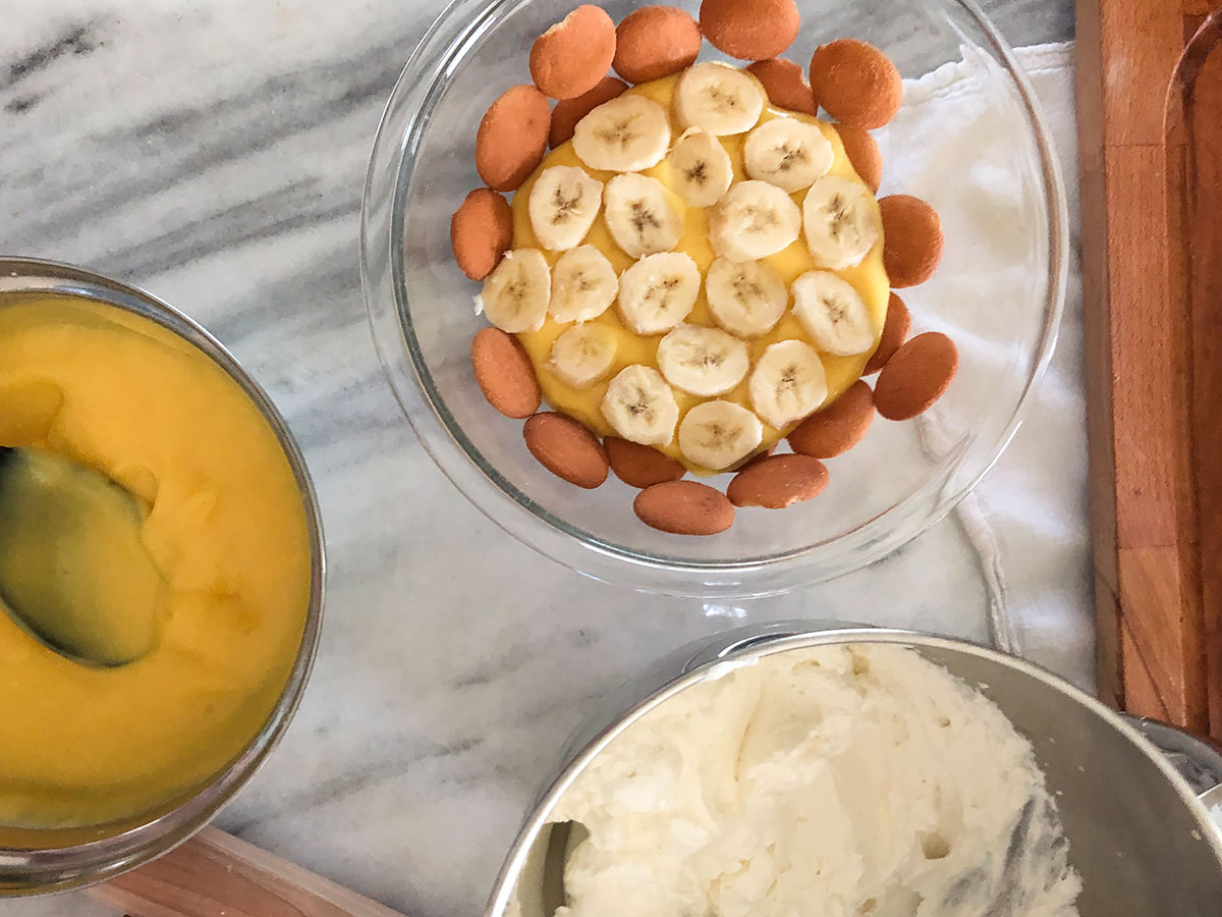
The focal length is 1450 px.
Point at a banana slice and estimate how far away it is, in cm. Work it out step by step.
Location: (623, 135)
Edge pixels: (573, 146), (670, 123)
Apparent span = sqrt((670 - 573)^2 + (146 - 123)^2) = 100 px
Physical span: about 3.6 cm
Depth = focal length * physical span / apparent span = 1450 * 3.6 / 100 = 52.2 cm
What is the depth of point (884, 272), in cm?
54.5
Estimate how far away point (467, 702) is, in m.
0.54
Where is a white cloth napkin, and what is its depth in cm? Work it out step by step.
Location: (1056, 420)
Edge pixels: (967, 62), (1065, 673)
Apparent span = sqrt((1065 - 967)^2 + (673 - 62)^2) = 619 px
Physical span: about 23.6 cm
Depth = focal length * physical span / apparent span = 1450 * 23.6 / 619 = 55.3 cm
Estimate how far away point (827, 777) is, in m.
0.52
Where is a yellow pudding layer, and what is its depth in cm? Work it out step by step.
Location: (703, 259)
Edge pixels: (519, 336), (879, 259)
Apparent span = sqrt((879 - 519)^2 + (336 - 259)^2) = 368 px
Physical span: about 13.7 cm
Depth = focal length * physical span / apparent span = 1450 * 13.7 / 368 = 54.0 cm
